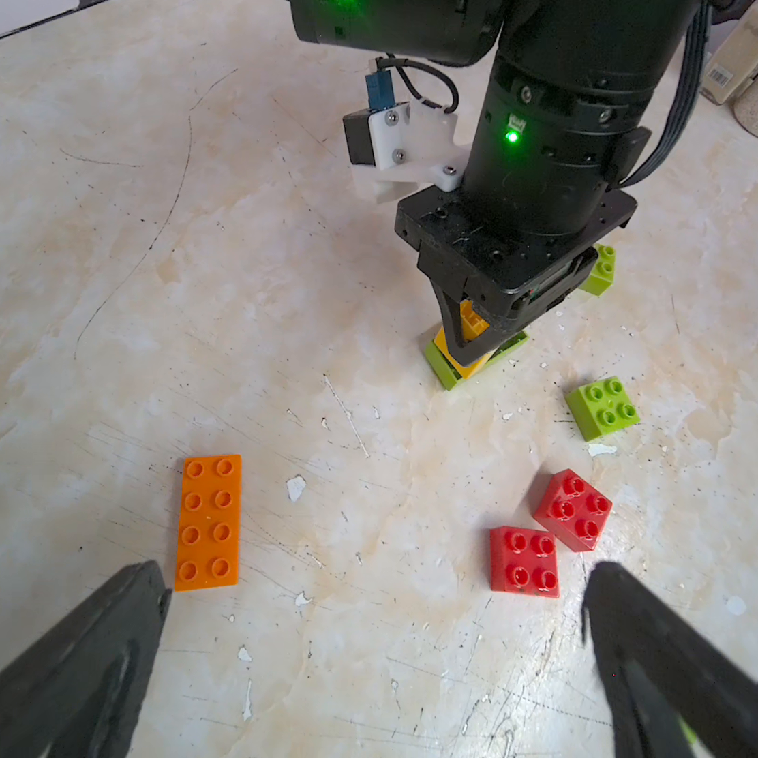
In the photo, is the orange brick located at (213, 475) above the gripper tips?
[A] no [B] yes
B
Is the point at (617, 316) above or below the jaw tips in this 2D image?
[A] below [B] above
B
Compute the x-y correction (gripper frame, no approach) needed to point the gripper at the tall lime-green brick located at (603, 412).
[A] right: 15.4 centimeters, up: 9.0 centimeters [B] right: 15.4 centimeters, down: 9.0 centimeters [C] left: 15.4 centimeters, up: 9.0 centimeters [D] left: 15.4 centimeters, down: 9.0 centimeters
B
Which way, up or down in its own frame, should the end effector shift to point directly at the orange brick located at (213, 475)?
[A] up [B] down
B
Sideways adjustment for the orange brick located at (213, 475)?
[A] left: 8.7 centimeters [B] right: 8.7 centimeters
A
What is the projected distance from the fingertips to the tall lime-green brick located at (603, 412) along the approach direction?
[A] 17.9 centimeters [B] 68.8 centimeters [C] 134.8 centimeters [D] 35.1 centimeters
A
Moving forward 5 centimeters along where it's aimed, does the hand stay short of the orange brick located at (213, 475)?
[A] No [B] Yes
B
